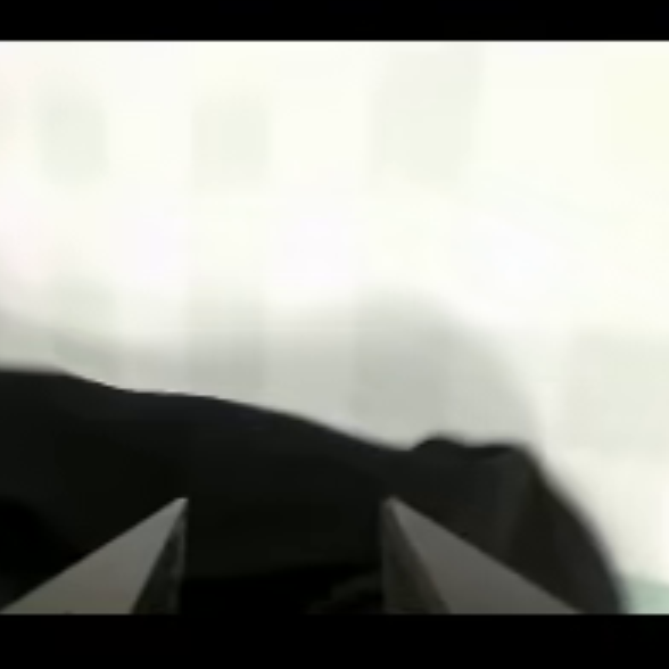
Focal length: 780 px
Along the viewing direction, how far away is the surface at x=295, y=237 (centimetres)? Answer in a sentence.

The surface at x=295, y=237 sits about 31.0 cm away.

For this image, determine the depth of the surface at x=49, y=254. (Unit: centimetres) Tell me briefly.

Approximately 36.7 cm.

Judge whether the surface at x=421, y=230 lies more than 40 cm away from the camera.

Nope.

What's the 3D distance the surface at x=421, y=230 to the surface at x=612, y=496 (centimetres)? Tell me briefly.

roughly 11.5 cm

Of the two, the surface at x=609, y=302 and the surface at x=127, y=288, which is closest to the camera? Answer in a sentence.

It's the surface at x=609, y=302.

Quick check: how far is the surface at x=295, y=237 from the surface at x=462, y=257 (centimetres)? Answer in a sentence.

I'd say 6.7 cm.

